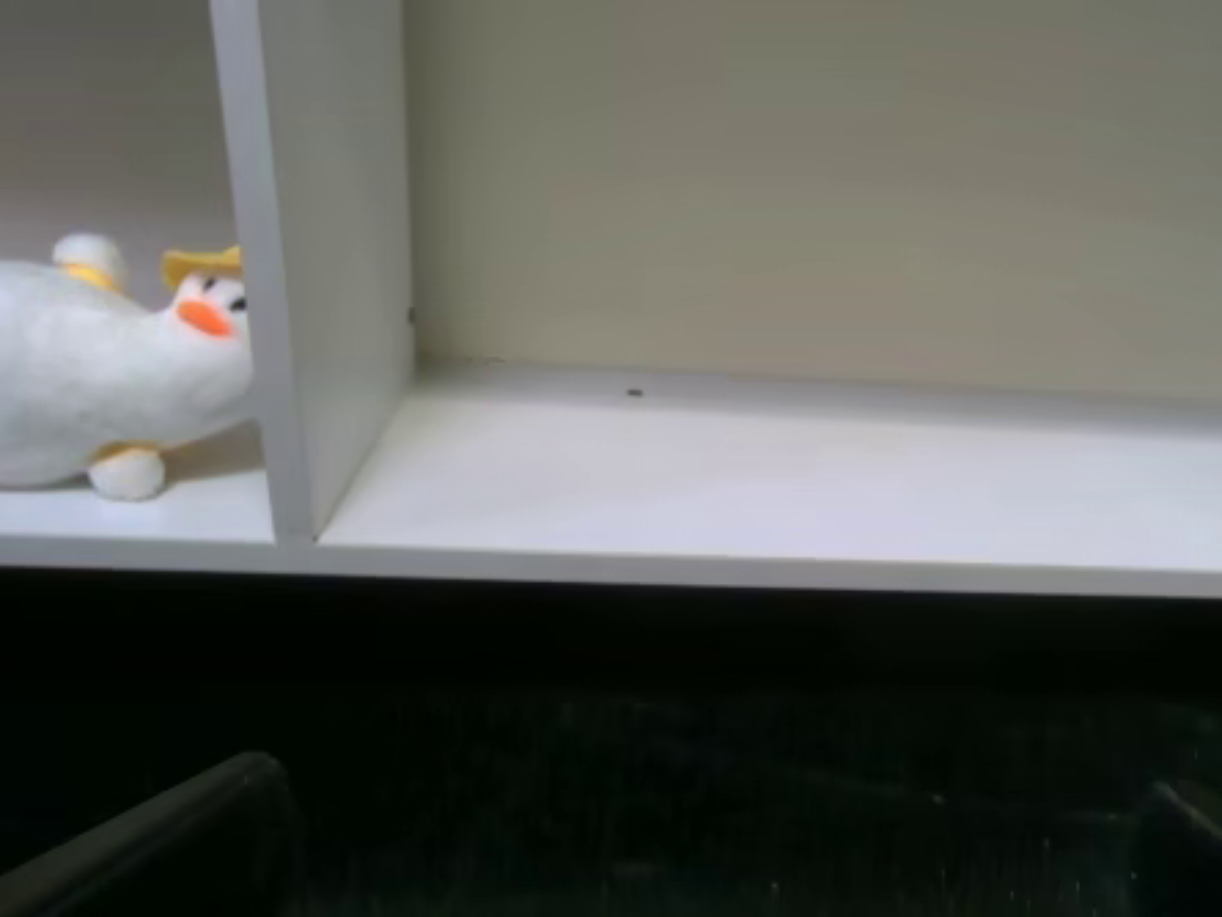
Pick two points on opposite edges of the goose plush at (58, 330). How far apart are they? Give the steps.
Physical span ≈ 8.8 cm
Opposite edges: (43, 483), (68, 238)
Span in the image = √((68 - 43)² + (483 - 238)²) = 246 px
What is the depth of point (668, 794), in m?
0.34
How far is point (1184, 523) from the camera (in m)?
0.38
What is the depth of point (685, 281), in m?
0.47
